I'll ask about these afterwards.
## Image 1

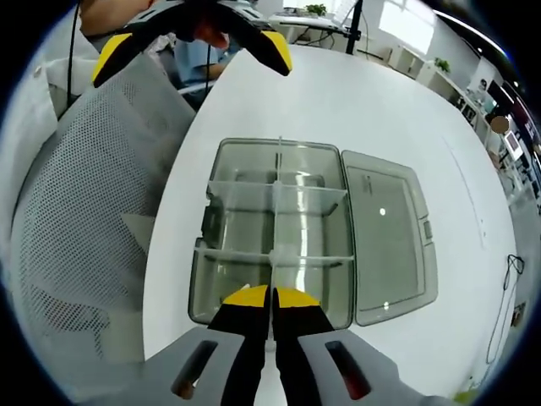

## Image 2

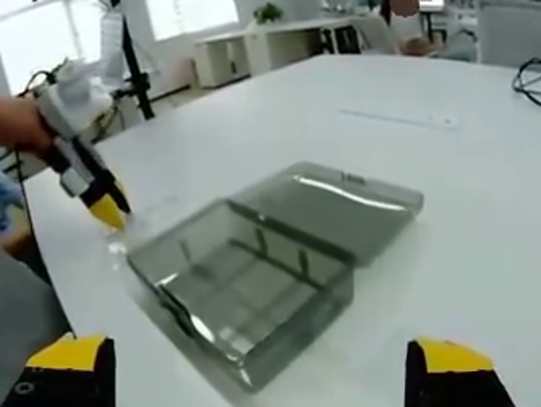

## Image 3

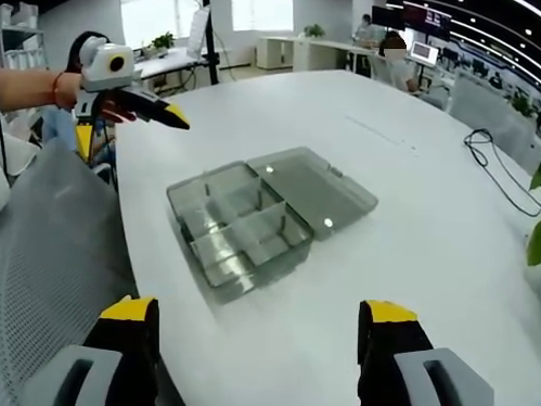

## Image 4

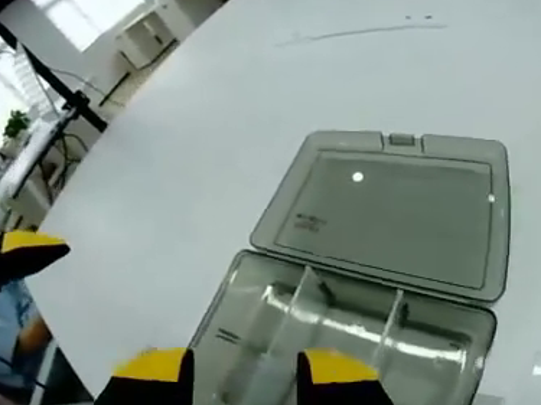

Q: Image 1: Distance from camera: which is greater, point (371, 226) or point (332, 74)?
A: Point (332, 74)
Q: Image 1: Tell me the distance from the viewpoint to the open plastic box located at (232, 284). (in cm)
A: 15.0cm
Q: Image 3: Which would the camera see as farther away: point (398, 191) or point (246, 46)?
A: Point (246, 46)
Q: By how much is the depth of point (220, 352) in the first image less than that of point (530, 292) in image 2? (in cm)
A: 16.8cm
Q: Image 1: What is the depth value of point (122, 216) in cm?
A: 15.7cm
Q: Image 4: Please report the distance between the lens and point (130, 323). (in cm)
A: 26.7cm
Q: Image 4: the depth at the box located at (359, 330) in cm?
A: 17.6cm
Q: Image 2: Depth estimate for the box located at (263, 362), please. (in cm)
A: 19.7cm
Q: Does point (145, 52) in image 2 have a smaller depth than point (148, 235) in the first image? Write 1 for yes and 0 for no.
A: 0
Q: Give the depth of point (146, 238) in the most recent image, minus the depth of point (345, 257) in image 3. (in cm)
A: 7.5cm
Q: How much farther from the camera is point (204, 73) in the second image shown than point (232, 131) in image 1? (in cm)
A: 457.1cm
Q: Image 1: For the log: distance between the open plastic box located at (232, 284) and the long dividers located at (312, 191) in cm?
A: 10.7cm
